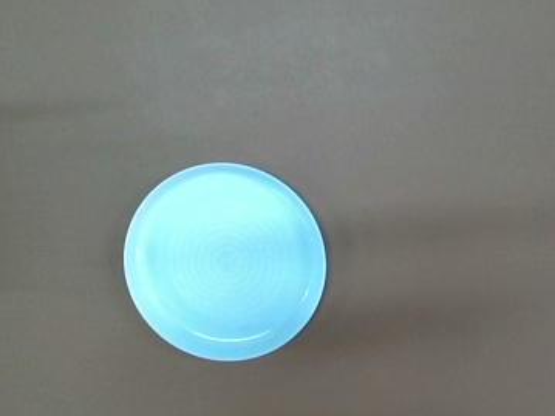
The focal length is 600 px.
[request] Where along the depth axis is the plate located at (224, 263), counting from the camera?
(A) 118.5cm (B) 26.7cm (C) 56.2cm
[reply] C
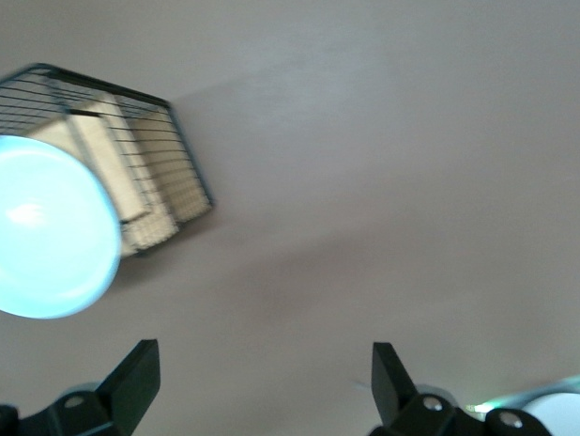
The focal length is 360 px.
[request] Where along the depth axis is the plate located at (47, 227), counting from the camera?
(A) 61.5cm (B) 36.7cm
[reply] B
